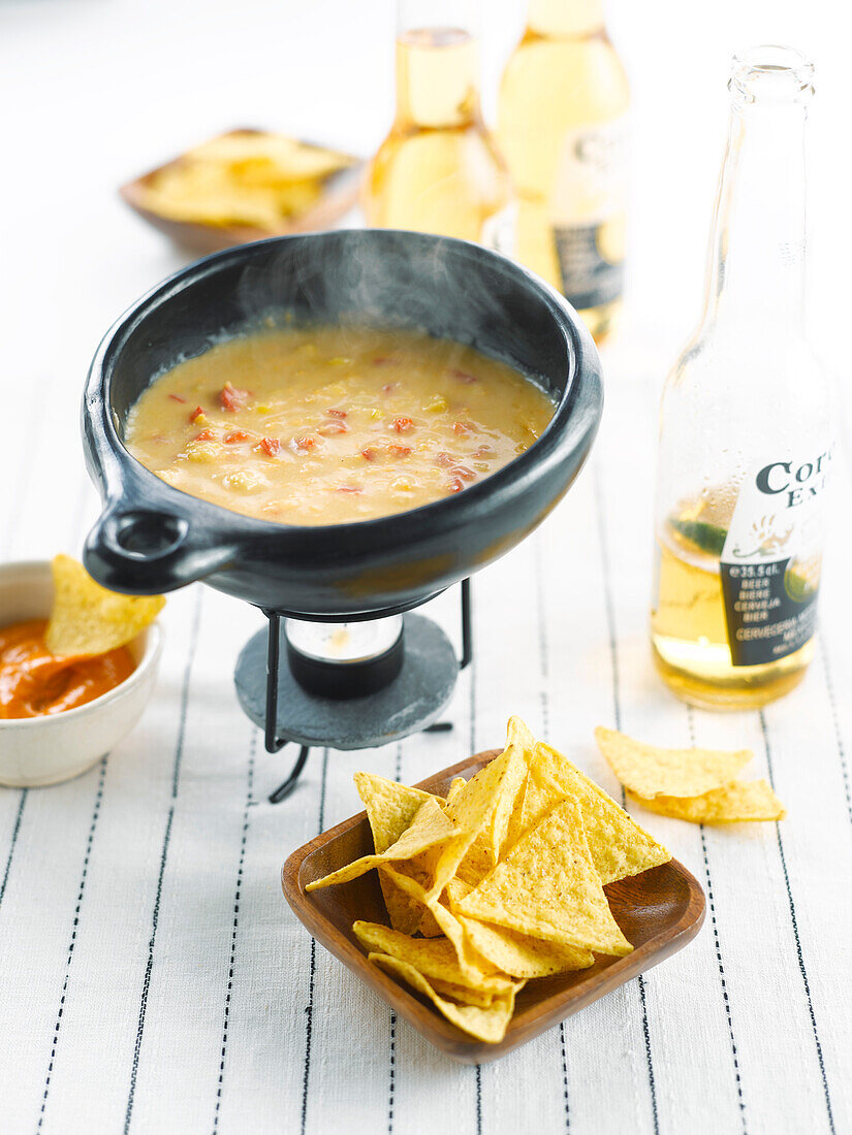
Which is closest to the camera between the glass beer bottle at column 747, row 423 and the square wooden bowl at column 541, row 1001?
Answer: square wooden bowl
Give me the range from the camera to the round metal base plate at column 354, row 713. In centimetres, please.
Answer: 75.5
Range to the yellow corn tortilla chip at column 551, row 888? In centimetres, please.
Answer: 67.1
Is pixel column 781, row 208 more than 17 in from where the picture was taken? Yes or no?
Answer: Yes.
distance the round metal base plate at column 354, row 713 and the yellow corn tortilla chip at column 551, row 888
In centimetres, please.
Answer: 11.7
